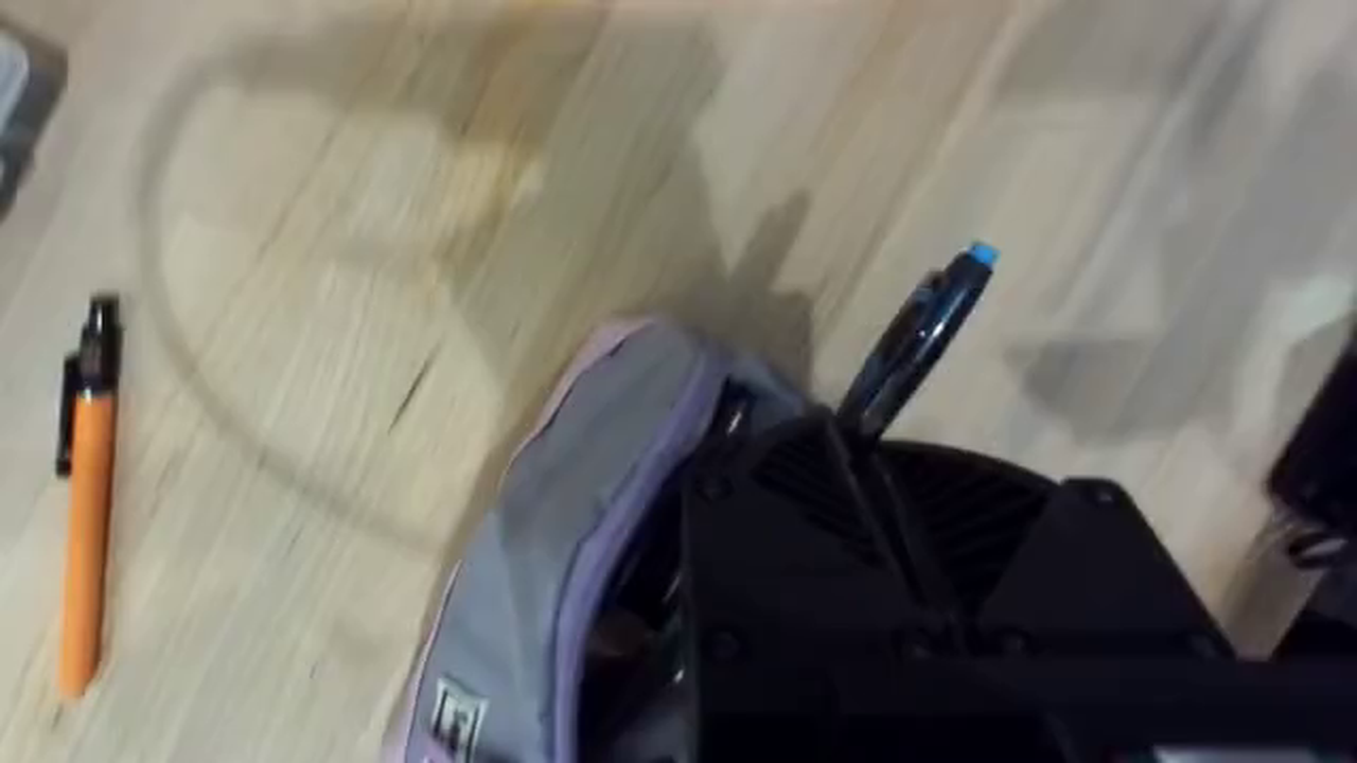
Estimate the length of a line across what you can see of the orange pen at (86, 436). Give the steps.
Physical size ≈ 14.4 cm
Edge pixels: (70, 698), (96, 294)
Apparent size = sqrt((96 - 70)^2 + (698 - 294)^2) = 405 px
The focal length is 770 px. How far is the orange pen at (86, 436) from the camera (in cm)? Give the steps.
Depth = focal length * physical size / apparent size = 770 * 14.4 / 405 = 27.4 cm
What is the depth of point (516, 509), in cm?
25.5
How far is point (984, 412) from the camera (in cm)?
34.2
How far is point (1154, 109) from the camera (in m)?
0.33
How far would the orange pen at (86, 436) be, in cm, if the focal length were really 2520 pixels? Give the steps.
Depth = focal length * physical size / apparent size = 2520 * 14.4 / 405 = 89.6 cm
